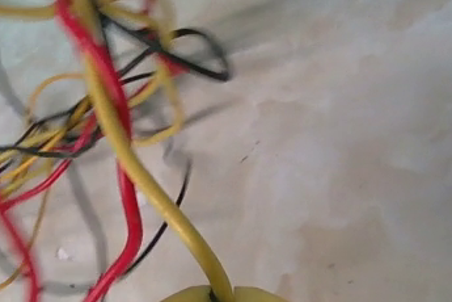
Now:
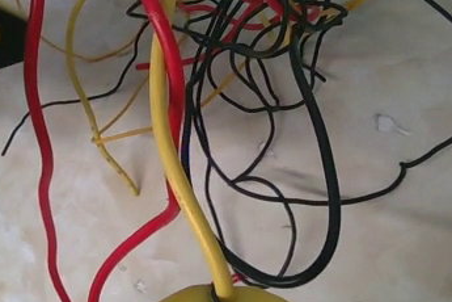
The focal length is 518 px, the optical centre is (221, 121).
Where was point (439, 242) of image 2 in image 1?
hidden
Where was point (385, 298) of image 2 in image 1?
out of view
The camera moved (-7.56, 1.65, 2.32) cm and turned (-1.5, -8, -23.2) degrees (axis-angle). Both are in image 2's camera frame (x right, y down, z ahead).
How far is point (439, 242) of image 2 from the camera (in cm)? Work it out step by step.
Same point in image 1: hidden, so can't triangulate
Depth: about 16.9 cm
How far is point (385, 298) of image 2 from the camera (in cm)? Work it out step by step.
Same point in image 1: out of view, so can't triangulate
Depth: about 17.0 cm
